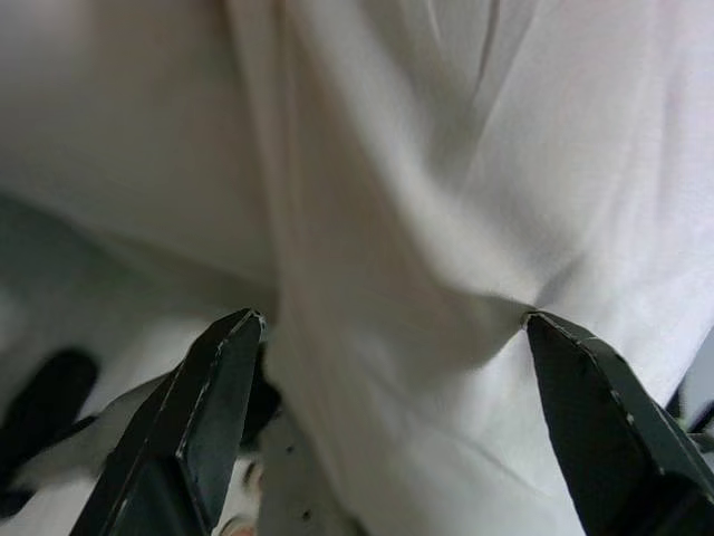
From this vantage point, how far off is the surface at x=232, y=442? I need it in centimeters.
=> That's 8.8 cm.
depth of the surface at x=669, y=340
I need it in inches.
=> The camera is 4.5 in from the surface at x=669, y=340.
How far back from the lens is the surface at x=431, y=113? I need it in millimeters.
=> Estimated at 88 mm.
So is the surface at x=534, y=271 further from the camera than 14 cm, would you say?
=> no
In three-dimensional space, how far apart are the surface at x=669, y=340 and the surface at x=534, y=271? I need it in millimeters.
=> Approximately 45 mm.
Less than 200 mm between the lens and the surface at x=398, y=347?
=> yes
